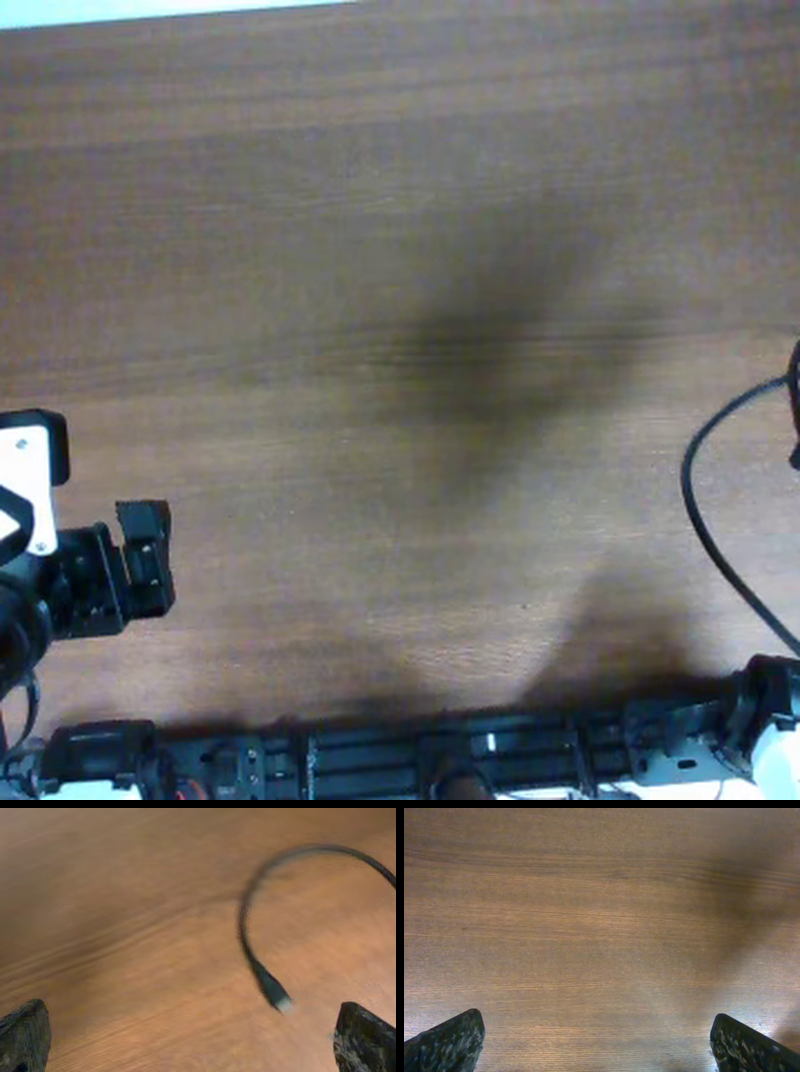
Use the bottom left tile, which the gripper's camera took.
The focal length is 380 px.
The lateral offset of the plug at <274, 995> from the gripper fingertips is 6.8 cm right.
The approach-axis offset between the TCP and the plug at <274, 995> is 18.3 cm.
